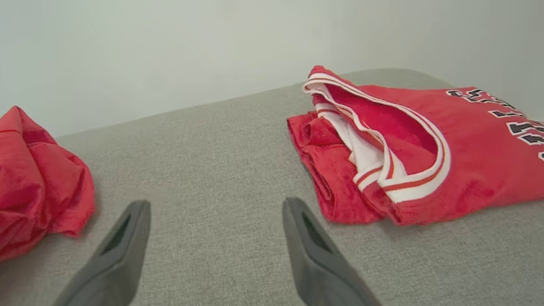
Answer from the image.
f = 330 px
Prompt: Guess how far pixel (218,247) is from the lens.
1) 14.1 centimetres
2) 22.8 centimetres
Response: 2)

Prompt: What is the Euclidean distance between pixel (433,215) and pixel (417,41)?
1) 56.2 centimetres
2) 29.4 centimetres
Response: 1)

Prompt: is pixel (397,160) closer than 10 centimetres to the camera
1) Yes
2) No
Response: 2)

